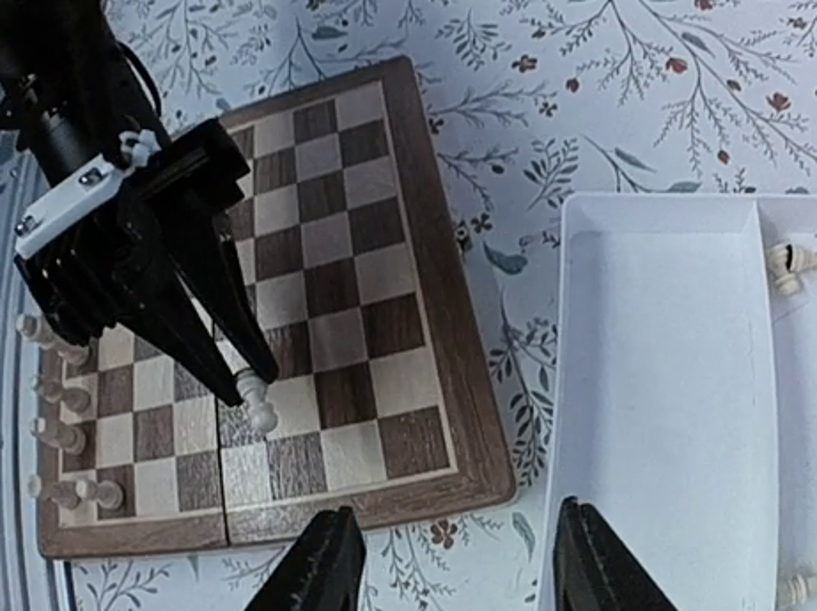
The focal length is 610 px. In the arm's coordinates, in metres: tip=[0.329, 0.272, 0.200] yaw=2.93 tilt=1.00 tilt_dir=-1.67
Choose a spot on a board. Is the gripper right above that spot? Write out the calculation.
Board: pixel (390, 431)
Spot straight below the gripper: (529, 545)
Offset right in the image ≈ -0.060 m
Offset up in the image ≈ 0.056 m
Image right, in the arm's axes = (cos(yaw), sin(yaw)) = (cos(2.93), sin(2.93)) = (-0.978, 0.210)
Image up, in the arm's axes = (-sin(yaw), cos(yaw)) = (-0.210, -0.978)
Move = offset right × image right + offset up × image up = -0.060 × (-0.978, 0.210) + 0.056 × (-0.210, -0.978) = (0.047, -0.067) m
Goal = tip + move = (0.329, 0.272) + (0.047, -0.067) = (0.376, 0.205) m
Length of the move = √(0.047² + (-0.067)²) = 0.082 m
Lined up (within 0.02 m)? 0.082 ≥ 0.02, so no
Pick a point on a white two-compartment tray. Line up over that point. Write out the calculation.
White two-compartment tray: pixel (739, 427)
Spot straight below the gripper: (529, 545)
Offset right in the image ≈ 0.107 m
Offset up in the image ≈ 0.044 m
Image right, in the arm's axes = (cos(yaw), sin(yaw)) = (cos(2.93), sin(2.93)) = (-0.978, 0.210)
Image up, in the arm's axes = (-sin(yaw), cos(yaw)) = (-0.210, -0.978)
Move = offset right × image right + offset up × image up = 0.107 × (-0.978, 0.210) + 0.044 × (-0.210, -0.978) = (-0.114, -0.021) m
Goal = tip + move = (0.329, 0.272) + (-0.114, -0.021) = (0.215, 0.251) m
Length of the move = √((-0.114)² + (-0.021)²) = 0.116 m
Lined up to begin with (within 0.02 m)? 0.116 ≥ 0.02, so no
